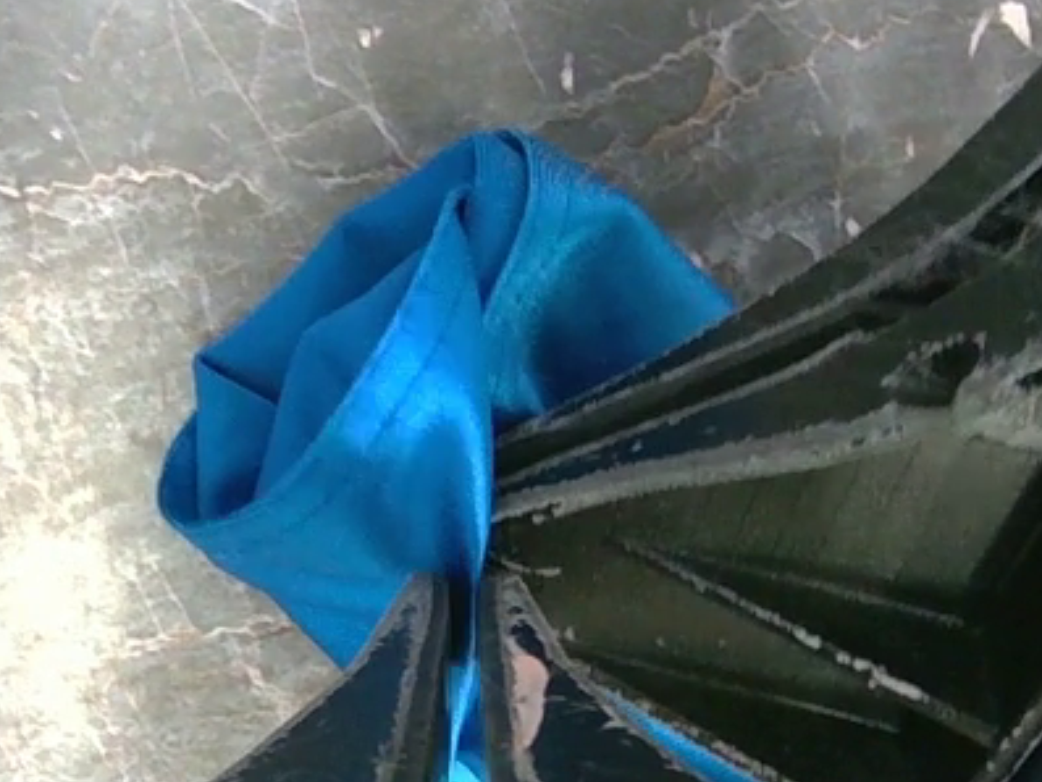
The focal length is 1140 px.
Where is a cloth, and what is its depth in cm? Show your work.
Location: (494, 284)
Edge pixels: (241, 579), (597, 183)
Apparent size = √((597 - 241)² + (579 - 183)²) = 532 px
Actual size ≈ 7.1 cm
Depth = focal length × actual size / apparent size = 1140 × 7.1 / 532 = 15.2 cm
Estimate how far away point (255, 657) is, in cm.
18.1
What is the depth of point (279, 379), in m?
0.159
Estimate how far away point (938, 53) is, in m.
0.181
